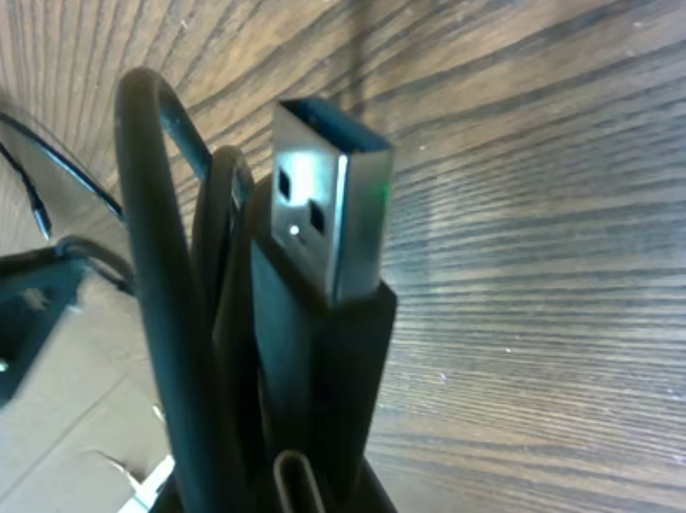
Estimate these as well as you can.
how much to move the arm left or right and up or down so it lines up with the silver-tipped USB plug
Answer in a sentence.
Move the gripper 0.2 inches to the right and 1.9 inches up.
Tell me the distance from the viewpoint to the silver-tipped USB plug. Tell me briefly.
Roughly 2.9 inches from the viewpoint.
